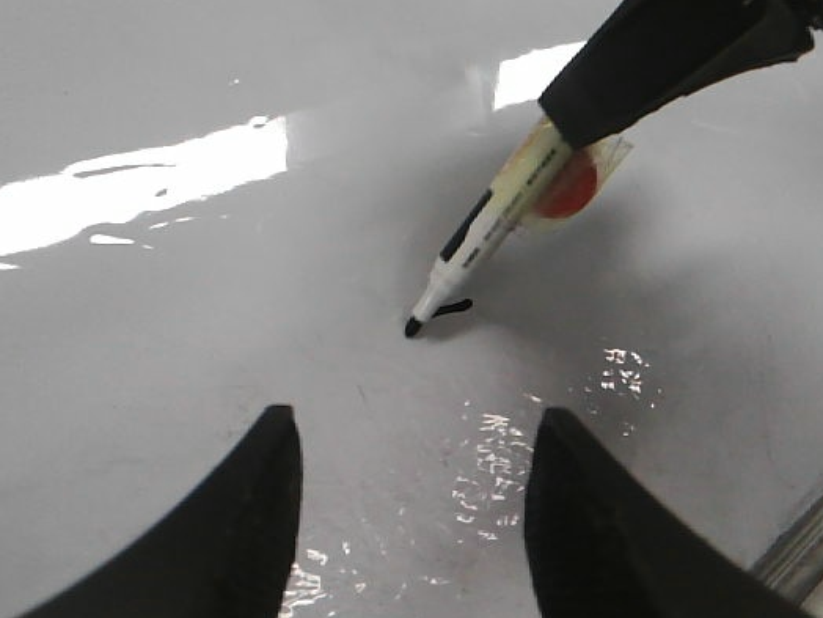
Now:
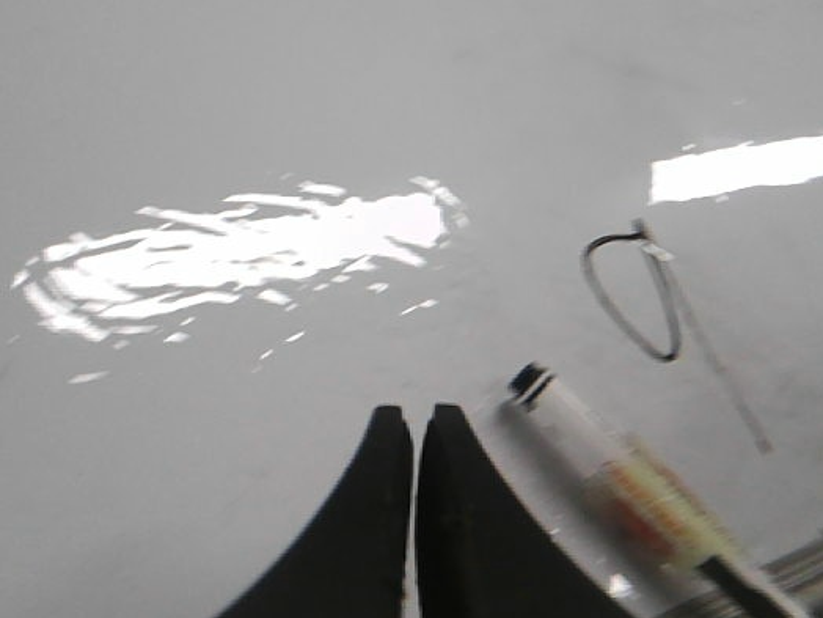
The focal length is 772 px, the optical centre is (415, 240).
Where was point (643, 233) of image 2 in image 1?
[465, 309]
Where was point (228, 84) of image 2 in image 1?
out of view
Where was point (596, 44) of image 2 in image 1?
[399, 57]
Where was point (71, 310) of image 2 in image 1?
out of view
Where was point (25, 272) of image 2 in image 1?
out of view
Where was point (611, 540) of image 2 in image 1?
out of view
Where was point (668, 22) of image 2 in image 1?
[484, 12]
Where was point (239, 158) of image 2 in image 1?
out of view
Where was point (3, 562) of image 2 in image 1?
out of view
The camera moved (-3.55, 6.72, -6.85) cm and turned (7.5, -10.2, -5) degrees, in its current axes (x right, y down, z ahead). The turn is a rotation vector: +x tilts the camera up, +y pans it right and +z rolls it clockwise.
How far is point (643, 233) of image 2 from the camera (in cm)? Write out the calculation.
In image 1: (465, 309)
Lens distortion: small
Without the rotation = (465, 309) rotated by (-7.5, 10.2, 5) degrees = (598, 427)
Shift in y = 427 − 233 = 194 px
Pixels from centre = 427 − 240 = 187 px
Depth = (focal length × move down − pixels from centre × move ahead) ÷ shift = (772 × 6.72 − 187 × (-6.85)) ÷ 194 = (5187.84 − (-1280.95)) ÷ 194 = 6468.79 ÷ 194 = 33.3 cm
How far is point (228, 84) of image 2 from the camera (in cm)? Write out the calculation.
In image 1: out of view, so can't triangulate
Estimated depth ≈ 29.0 cm
